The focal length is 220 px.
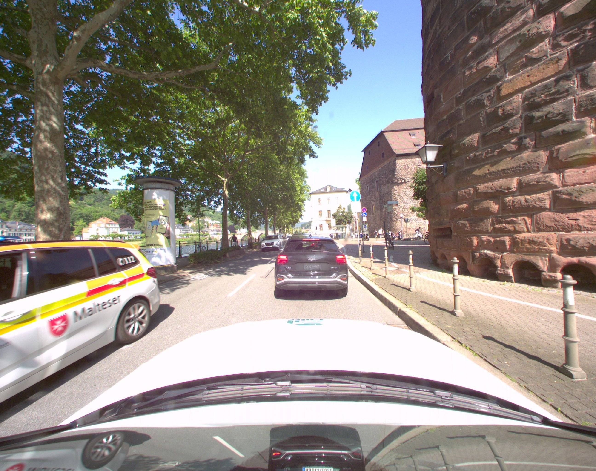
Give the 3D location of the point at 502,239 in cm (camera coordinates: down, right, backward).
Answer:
(11, 462, -514)

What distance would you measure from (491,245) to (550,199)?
4.58 ft

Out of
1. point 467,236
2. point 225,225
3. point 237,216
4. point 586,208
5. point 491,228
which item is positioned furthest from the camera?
point 237,216

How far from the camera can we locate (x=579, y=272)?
4.52 metres

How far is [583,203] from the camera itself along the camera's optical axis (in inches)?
162

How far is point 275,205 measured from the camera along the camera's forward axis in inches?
1365

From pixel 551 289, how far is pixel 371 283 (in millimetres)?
3479

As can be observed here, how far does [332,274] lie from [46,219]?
7.54 meters

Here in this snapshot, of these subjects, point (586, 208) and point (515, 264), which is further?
point (515, 264)

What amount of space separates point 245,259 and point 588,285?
1443 cm

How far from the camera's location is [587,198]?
13.3ft

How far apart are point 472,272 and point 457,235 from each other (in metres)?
1.04

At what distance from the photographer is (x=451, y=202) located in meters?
6.41

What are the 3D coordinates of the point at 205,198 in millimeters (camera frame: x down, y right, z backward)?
(-3811, -10443, -24110)

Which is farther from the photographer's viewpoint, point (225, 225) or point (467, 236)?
point (225, 225)

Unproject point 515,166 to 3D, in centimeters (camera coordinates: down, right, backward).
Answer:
(-146, 467, -488)

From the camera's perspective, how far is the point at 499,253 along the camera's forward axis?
5248mm

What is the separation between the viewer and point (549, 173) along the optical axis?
4.47 meters

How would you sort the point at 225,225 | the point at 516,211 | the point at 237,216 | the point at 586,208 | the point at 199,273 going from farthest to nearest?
the point at 237,216, the point at 225,225, the point at 199,273, the point at 516,211, the point at 586,208

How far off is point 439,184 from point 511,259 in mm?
2855

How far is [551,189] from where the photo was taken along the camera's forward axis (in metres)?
4.45

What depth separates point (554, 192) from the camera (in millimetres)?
4391

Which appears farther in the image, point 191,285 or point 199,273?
point 199,273
